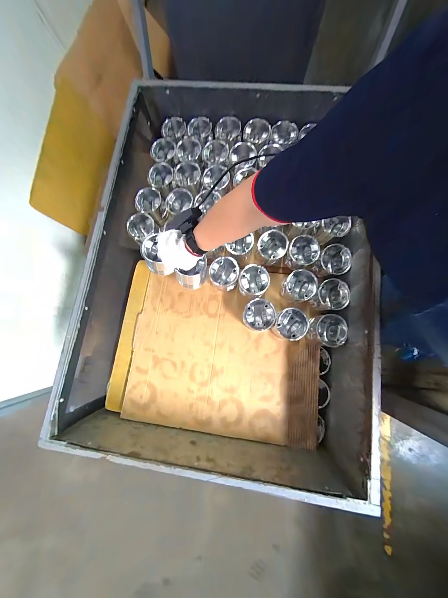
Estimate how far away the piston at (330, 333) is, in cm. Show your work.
Opposite edges: (308, 331), (348, 331)
Real span: about 12.3 cm
Apparent span = 348 - 308 = 40 px
Focal length: about 200 px
Distance from the camera = focal length * real span / apparent span = 200 * 12.3 / 40 = 61.5 cm
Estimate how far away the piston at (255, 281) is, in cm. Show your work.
Opposite edges: (253, 263), (253, 298)
Real span: about 11.2 cm
Apparent span = 298 - 263 = 35 px
Distance from the camera = focal length * real span / apparent span = 200 * 11.2 / 35 = 64.0 cm
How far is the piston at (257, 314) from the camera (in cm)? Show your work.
Opposite edges: (242, 314), (276, 314)
Real span: about 10.6 cm
Apparent span = 276 - 242 = 34 px
Distance from the camera = focal length * real span / apparent span = 200 * 10.6 / 34 = 62.4 cm
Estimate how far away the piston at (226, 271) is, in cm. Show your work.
Opposite edges: (226, 256), (226, 291)
Real span: about 11.3 cm
Apparent span = 291 - 256 = 35 px
Distance from the camera = focal length * real span / apparent span = 200 * 11.3 / 35 = 64.6 cm
